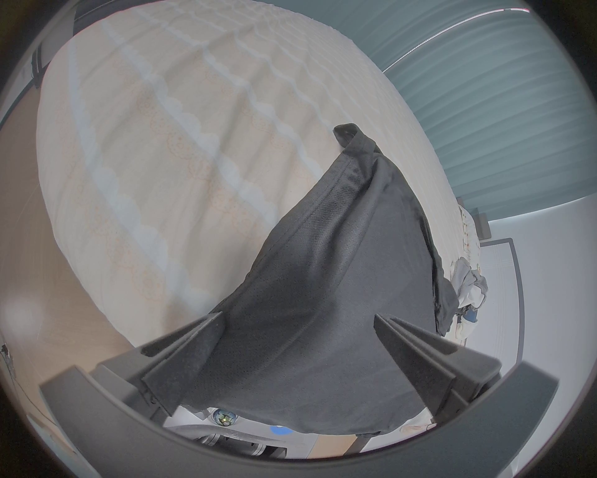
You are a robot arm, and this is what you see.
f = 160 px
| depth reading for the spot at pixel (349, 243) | 14.1 cm |
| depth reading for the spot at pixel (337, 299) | 14.4 cm |
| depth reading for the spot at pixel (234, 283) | 10.1 cm |
